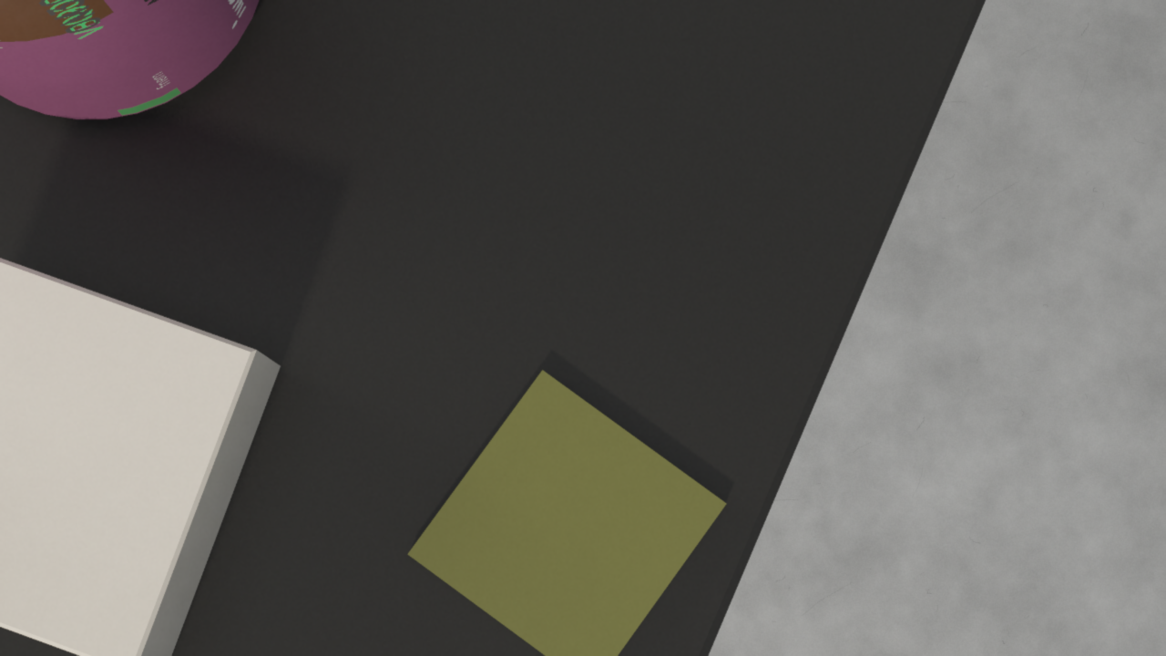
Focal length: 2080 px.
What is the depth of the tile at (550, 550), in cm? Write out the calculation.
Real size ≈ 4.7 cm
Opposite edges: (500, 621), (634, 436)
Apparent size = √((634 − 500)² + (621 − 436)²) = 228 px
Depth = focal length × real size / apparent size = 2080 × 4.7 / 228 = 42.9 cm
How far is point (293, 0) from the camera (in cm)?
44.3
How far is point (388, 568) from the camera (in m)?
0.429
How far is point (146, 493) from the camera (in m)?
0.396
